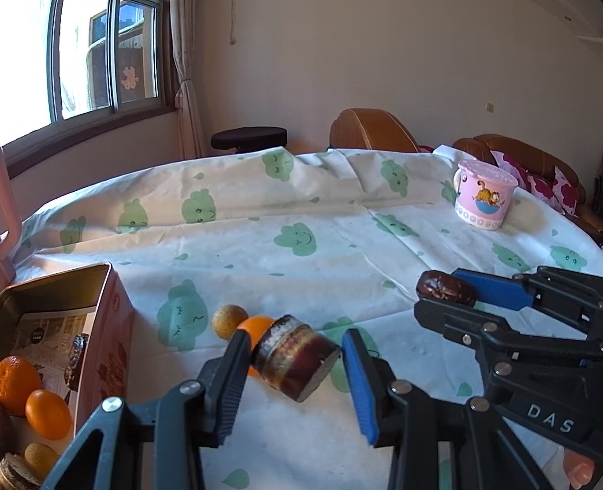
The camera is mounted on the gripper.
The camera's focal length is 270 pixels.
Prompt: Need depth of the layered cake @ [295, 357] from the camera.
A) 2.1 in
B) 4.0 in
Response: B)

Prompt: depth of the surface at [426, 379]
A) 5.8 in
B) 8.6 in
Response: A)

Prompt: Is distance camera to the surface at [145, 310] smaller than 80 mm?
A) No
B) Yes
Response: A)

